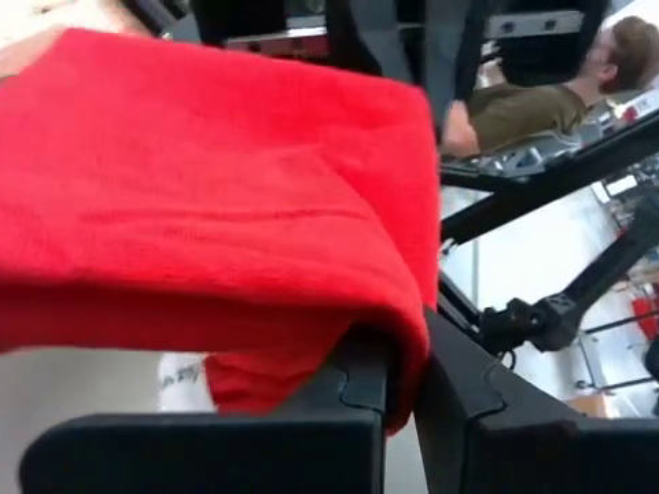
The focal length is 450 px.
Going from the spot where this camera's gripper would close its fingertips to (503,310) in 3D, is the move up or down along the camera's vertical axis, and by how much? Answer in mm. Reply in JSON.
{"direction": "down", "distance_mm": 90}

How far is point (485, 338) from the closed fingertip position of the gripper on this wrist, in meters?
0.70

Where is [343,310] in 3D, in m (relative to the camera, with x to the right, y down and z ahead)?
(0.003, 0.012, 0.086)

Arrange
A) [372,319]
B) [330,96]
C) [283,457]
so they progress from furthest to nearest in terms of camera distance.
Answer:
[330,96] > [372,319] > [283,457]

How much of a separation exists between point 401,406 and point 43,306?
72 millimetres

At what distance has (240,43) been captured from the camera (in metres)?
0.21

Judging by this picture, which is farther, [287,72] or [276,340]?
[287,72]

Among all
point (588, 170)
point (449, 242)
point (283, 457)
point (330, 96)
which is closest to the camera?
point (283, 457)

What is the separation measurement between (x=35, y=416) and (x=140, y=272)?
291 millimetres

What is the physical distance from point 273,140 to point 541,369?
3251 mm

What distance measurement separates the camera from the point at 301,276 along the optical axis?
8.6 cm

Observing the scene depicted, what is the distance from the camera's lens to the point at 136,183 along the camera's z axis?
4.11 inches

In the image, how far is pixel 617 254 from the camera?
61.6cm

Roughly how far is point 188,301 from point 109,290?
0.01 m

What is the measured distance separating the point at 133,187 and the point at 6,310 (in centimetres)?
3.5

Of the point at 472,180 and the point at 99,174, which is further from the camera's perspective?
the point at 472,180

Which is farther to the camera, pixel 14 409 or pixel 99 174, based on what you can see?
pixel 14 409

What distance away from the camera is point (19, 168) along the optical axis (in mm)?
101

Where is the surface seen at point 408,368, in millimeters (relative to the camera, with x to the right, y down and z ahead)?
(15, 23, 82)

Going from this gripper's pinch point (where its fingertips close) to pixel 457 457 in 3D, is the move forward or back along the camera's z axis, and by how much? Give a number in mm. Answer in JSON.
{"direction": "back", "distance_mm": 47}

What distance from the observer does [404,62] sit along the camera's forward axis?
172 millimetres

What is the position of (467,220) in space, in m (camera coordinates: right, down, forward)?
(0.191, -0.037, 0.602)

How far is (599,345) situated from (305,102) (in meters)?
4.35

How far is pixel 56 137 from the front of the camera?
0.11 meters

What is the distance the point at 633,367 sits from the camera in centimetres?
353.0

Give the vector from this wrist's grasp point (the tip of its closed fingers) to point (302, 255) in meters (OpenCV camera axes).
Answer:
(-0.024, -0.018, -0.017)

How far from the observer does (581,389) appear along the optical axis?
10.776 feet
